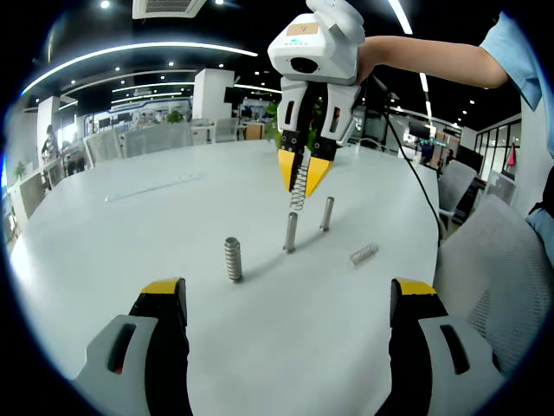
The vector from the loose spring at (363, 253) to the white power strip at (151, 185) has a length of 52 cm.
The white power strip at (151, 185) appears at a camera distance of 40 cm.
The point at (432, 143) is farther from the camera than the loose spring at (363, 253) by 329 cm.
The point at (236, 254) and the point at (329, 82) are 19 cm apart.
